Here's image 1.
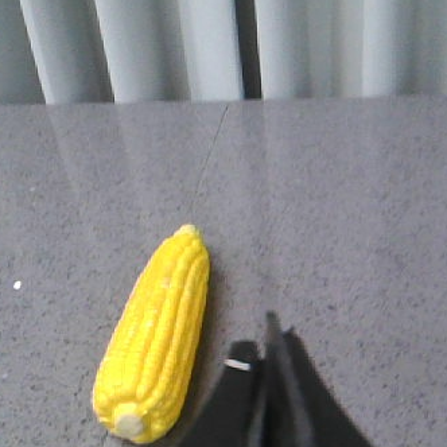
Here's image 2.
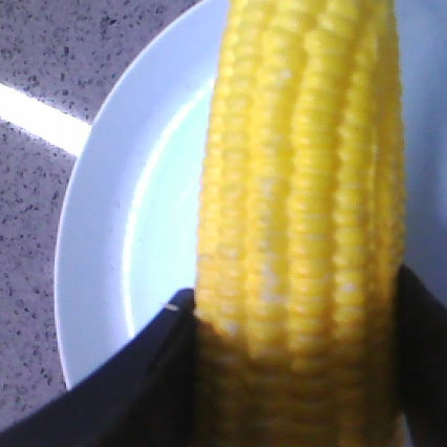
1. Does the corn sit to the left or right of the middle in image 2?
Right
